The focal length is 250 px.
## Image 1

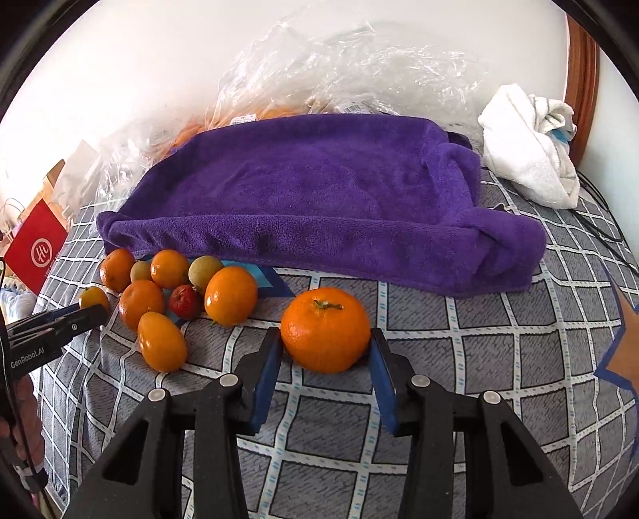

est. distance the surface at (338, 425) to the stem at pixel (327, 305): 6.1 cm
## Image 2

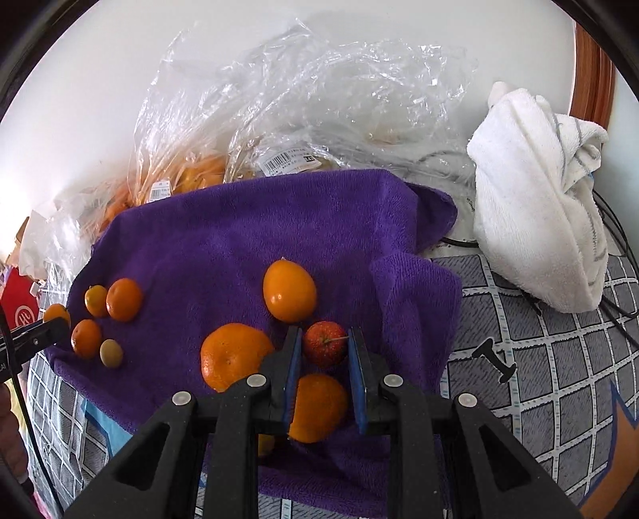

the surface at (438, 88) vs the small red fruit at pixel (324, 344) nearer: the small red fruit at pixel (324, 344)
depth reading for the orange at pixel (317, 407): 9.7 cm
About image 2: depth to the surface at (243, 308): 16.1 cm
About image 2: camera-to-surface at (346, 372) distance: 12.4 cm
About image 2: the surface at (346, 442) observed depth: 9.8 cm
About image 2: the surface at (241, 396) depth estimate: 6.8 cm
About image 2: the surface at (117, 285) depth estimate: 16.1 cm
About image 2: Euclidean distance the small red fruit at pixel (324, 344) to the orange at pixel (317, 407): 3.0 cm
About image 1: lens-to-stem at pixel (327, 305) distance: 10.6 cm
